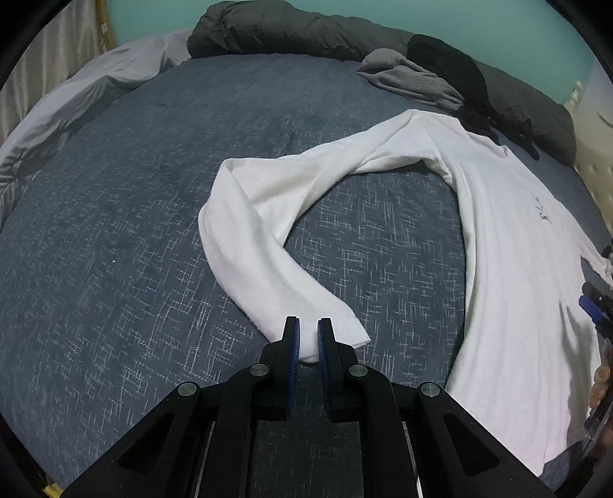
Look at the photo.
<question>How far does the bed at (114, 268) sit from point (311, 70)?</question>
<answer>Roughly 638 mm in a straight line.</answer>
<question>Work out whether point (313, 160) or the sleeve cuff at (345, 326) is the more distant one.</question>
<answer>Point (313, 160), by depth.</answer>
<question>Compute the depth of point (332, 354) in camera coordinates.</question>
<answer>That's 89 mm.</answer>
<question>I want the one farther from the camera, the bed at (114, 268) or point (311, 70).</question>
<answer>Point (311, 70), by depth.</answer>
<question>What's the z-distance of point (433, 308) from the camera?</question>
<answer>It's 179 mm away.</answer>
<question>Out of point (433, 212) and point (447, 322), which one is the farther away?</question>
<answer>The farther one is point (433, 212).</answer>
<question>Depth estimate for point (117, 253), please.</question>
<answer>That's 166 mm.</answer>
